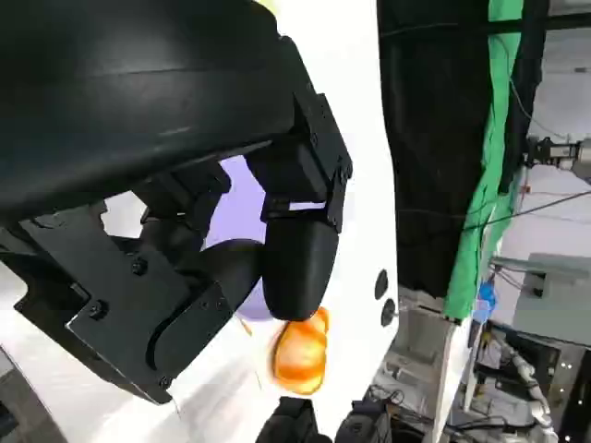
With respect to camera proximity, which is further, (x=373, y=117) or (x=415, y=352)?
(x=415, y=352)

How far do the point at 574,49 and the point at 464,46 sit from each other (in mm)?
967

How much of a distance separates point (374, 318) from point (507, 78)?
566 millimetres

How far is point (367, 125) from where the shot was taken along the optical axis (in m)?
0.49

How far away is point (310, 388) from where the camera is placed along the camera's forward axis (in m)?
0.38

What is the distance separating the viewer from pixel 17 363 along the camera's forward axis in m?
0.19

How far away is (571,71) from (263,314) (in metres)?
1.58

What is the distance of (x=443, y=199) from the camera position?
2.701 ft

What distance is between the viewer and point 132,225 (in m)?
0.23

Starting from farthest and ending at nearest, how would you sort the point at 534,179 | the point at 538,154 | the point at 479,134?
the point at 534,179
the point at 538,154
the point at 479,134

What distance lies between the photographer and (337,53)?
399 mm

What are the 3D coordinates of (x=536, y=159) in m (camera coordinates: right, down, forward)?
(0.691, -0.187, 1.052)

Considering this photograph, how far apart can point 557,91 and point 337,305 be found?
4.672 ft

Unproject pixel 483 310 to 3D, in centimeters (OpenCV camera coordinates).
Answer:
(58.4, 28.1, 115.4)

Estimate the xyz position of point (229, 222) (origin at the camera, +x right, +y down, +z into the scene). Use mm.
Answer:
(-58, 0, 299)

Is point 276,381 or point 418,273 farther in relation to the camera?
point 418,273

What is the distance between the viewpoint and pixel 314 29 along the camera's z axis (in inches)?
14.08

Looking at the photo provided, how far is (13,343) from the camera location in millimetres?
187

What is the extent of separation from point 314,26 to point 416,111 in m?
0.48

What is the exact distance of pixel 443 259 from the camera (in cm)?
87.5

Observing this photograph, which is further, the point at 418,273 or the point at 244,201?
the point at 418,273

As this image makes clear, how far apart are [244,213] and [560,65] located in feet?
5.11

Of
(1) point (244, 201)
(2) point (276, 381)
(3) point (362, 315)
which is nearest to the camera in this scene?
(1) point (244, 201)
